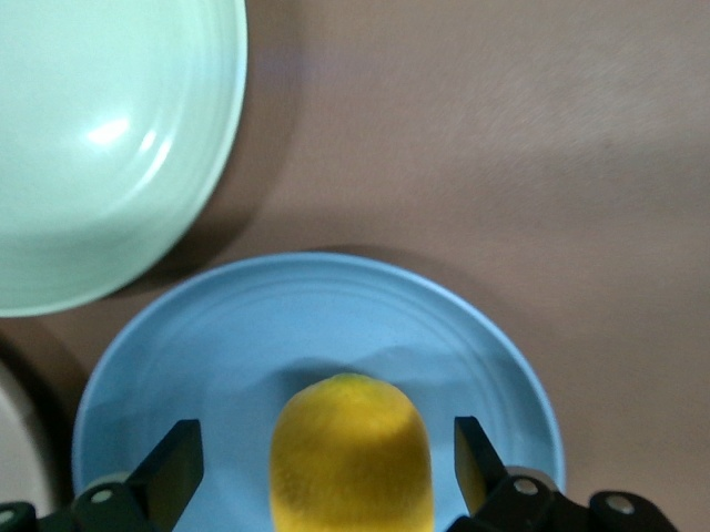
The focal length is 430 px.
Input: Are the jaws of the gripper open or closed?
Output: Open
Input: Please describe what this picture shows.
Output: A yellow lemon rests on a blue plate between the black jaws of an open gripper, with a pale green dish and part of a whitish object nearby on a brown surface.
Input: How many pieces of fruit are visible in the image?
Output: One
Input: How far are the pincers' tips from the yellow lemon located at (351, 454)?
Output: The fingertips are 2.7 cm from the yellow lemon located at (351, 454).
